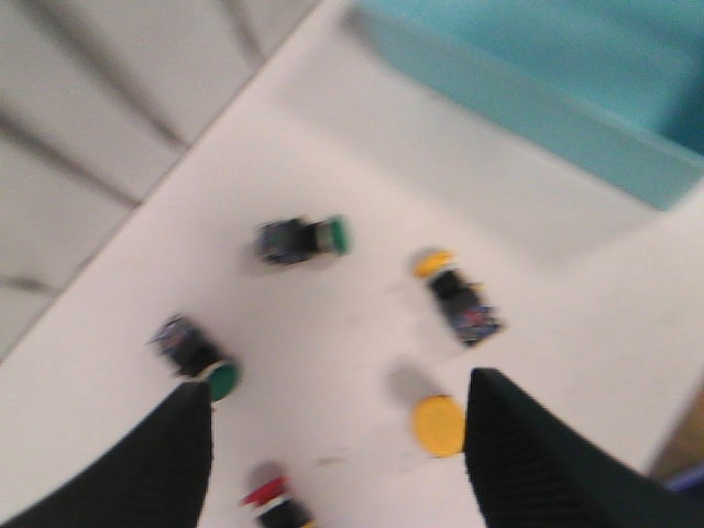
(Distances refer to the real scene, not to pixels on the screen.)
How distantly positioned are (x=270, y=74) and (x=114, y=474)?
0.55 m

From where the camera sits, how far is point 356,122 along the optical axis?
53.9 cm

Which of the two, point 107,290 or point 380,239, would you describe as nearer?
point 380,239

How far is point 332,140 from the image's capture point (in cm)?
53.8

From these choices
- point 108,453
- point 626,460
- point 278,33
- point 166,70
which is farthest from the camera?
point 278,33

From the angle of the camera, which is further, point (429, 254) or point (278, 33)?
point (278, 33)

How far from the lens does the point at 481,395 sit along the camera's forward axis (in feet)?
0.32

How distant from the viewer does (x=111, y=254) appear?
546 mm

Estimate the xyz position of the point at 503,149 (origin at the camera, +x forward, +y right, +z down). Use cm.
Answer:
(49.6, 13.8, -8.3)

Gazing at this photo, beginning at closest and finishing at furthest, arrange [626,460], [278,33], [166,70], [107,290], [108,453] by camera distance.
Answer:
[108,453]
[626,460]
[166,70]
[107,290]
[278,33]

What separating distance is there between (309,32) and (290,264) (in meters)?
0.26

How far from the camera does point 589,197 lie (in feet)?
1.52

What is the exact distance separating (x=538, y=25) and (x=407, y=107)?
0.15 metres

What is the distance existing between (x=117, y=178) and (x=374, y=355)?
286 mm

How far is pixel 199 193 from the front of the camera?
549 mm

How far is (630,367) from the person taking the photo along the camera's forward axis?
1.351 ft

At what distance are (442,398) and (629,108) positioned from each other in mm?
316

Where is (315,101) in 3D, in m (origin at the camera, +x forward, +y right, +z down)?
(0.557, -0.038, -0.143)

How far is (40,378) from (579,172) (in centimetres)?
53.3

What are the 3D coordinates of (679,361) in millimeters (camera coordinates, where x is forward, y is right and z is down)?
(407, 244, 91)

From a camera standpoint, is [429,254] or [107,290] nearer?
[429,254]

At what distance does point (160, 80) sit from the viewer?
0.47m

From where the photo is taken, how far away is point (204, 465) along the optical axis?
0.09 metres
